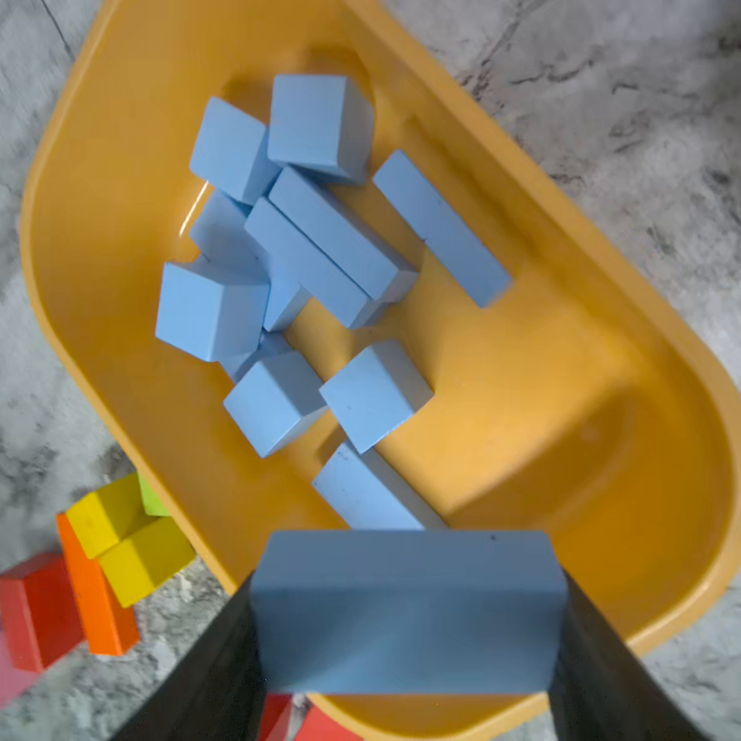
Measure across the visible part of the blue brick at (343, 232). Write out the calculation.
Physical size ≈ 1.8 cm
Opposite edges: (325, 253), (357, 218)
Apparent size = √((357 − 325)² + (253 − 218)²) = 47 px
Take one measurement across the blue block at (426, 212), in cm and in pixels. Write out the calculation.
Physical size ≈ 6.2 cm
Opposite edges: (384, 163), (499, 296)
Apparent size = √((499 − 384)² + (296 − 163)²) = 176 px
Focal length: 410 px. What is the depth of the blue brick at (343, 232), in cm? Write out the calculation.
Distance = focal length × physical size / apparent size = 410 × 1.8 / 47 = 15.7 cm
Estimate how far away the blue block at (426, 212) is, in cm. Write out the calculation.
Distance = focal length × physical size / apparent size = 410 × 6.2 / 176 = 14.4 cm
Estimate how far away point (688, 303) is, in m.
0.15
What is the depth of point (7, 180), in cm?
26.3
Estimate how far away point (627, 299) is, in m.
0.10
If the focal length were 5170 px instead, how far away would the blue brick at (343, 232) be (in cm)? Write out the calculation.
Distance = focal length × physical size / apparent size = 5170 × 1.8 / 47 = 198.0 cm
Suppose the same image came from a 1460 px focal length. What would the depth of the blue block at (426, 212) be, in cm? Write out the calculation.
Distance = focal length × physical size / apparent size = 1460 × 6.2 / 176 = 51.4 cm
